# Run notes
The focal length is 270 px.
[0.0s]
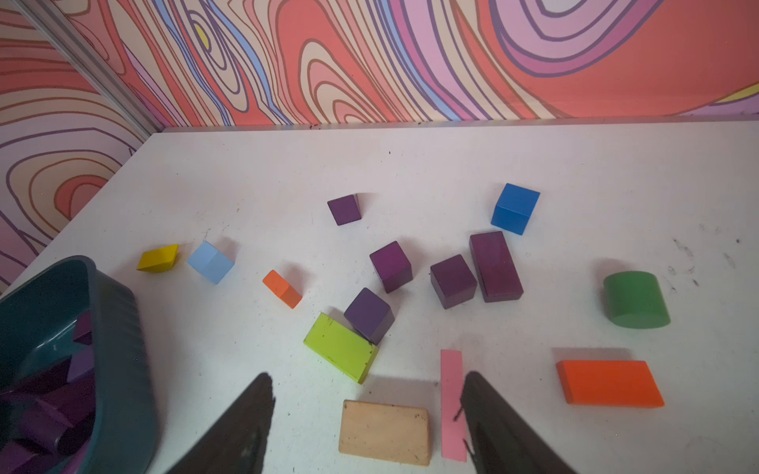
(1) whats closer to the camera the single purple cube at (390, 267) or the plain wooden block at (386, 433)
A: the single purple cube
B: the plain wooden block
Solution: B
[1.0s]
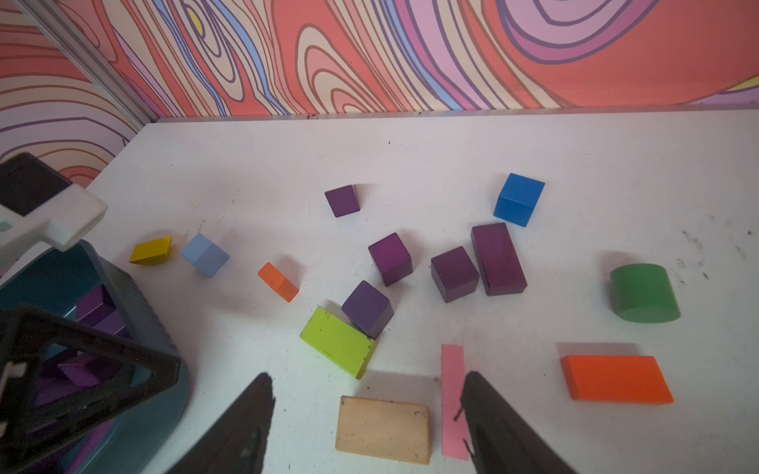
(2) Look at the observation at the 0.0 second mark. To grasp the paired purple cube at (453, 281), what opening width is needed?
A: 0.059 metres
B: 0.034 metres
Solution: B
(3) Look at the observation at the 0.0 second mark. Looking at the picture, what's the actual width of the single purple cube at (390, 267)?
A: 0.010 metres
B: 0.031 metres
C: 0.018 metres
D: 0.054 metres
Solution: B
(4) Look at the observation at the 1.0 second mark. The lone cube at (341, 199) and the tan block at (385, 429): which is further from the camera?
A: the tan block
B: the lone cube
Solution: B
